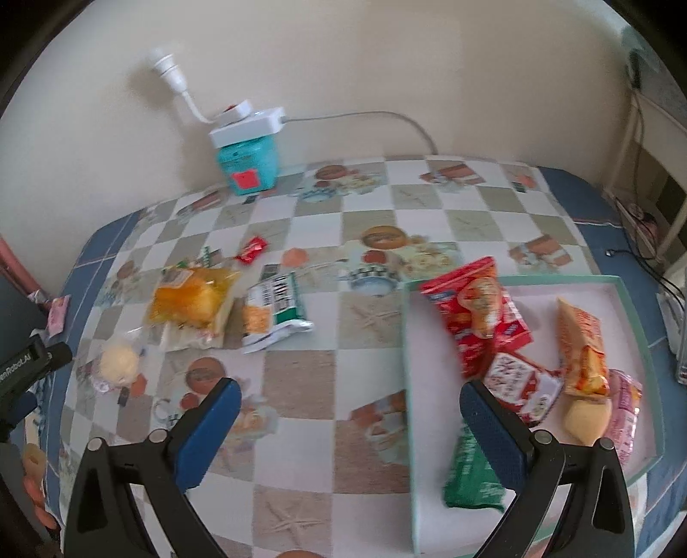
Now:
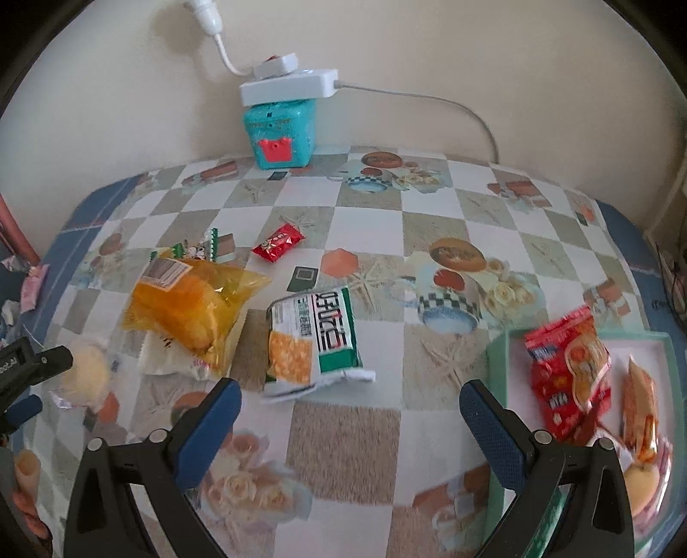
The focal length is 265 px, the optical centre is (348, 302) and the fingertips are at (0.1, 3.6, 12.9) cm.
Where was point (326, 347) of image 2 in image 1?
[278, 309]
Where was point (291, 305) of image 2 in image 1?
[258, 288]
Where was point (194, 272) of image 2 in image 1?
[195, 274]
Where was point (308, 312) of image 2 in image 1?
[268, 290]
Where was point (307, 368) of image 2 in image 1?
[267, 323]
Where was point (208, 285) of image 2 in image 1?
[204, 281]
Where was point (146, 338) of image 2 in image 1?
[165, 327]
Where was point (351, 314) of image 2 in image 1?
[295, 288]
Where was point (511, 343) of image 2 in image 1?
[411, 293]
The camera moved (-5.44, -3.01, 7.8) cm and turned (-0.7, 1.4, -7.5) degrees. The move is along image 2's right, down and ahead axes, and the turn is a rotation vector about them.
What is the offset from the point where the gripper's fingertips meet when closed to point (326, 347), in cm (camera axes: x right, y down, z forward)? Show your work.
Same point in image 1: (278, 309)
Lens distortion: small
Corrected for the turn = (278, 309) rotated by (0.7, -1.4, 7.5) degrees = (271, 296)
Parallax in x = 271 - 326 = -55 px
Pixels from centre = 271 - 348 = -77 px
Depth = (focal length * move right - pixels from centre * move ahead) / parallax = (265 * (-5.44) - (-77) * 7.8) / (-55) = (-1441.6 - (-600.6)) / (-55) = -841 / (-55) = 15.3 cm
Right of the camera = (x - centre x) * depth / focal length = (326 - 348) * 15.3 / 265 = -1.3 cm
Down from the camera = (y - centre y) * depth / focal length = (347 - 302) * 15.3 / 265 = 2.6 cm
From the fingertips = (right, down, depth) - fingertips = (-1.3, 2.6, 15.3) - (0.1, 3.6, 12.9) = (-1.4, -1.0, 2.4) cm
Would the fingertips close on that exact spot? no
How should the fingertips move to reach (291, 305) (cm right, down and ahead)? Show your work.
Same point in image 1: (258, 288)
Lens distortion: too large to triangulate
Depth ~ 16.6 cm
Right of the camera = (x - centre x) * depth / focal length = (291 - 348) * 16.6 / 265 = -3.6 cm
Down from the camera = (y - centre y) * depth / focal length = (305 - 302) * 16.6 / 265 = 0.2 cm
From the fingertips = (right, down, depth) - fingertips = (-3.6, 0.2, 16.6) - (0.1, 3.6, 12.9) = (-3.7, -3.4, 3.7) cm
Would the fingertips close on that exact spot? no
